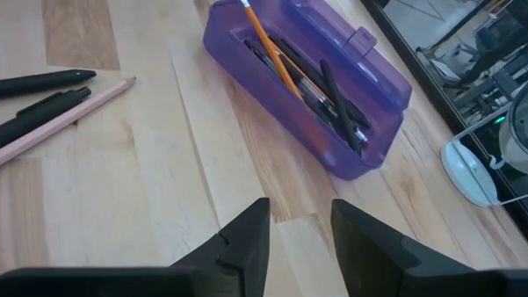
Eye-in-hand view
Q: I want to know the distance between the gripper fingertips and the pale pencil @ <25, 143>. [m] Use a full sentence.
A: From the end effector fingertips to the pale pencil @ <25, 143> it is 0.164 m.
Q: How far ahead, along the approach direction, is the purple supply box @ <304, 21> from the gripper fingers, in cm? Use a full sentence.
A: Ignoring sideways offset, the purple supply box @ <304, 21> is ahead of the fingertips along the tool axis by 29.0 cm.
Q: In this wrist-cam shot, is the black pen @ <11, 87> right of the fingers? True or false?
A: False.
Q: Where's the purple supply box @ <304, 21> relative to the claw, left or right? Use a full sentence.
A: For alignment with the purple supply box @ <304, 21>, the direction of travel is right.
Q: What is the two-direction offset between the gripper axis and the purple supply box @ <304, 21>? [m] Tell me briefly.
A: You'd move 0.025 m to the right and 0.093 m up.
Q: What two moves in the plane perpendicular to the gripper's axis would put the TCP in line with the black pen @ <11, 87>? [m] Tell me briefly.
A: You'd move 0.171 m to the left and 0.037 m up.
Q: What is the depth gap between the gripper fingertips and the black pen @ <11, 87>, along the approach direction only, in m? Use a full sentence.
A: The gripper's remaining advance to be level with the black pen @ <11, 87> is 0.081 m.
